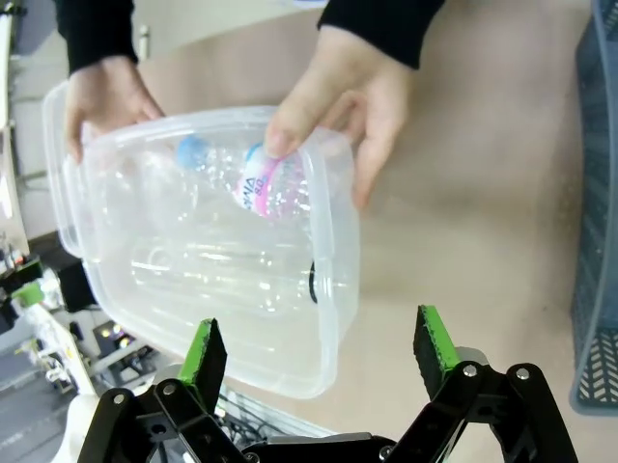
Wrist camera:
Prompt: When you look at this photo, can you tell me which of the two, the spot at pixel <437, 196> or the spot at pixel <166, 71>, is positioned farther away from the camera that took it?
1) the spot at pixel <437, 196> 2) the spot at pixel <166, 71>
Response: 2

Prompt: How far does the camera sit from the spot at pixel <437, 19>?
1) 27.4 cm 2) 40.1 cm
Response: 1

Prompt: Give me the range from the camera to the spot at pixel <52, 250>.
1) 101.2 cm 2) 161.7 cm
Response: 2

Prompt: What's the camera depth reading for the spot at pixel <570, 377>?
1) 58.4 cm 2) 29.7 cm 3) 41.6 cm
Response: 2

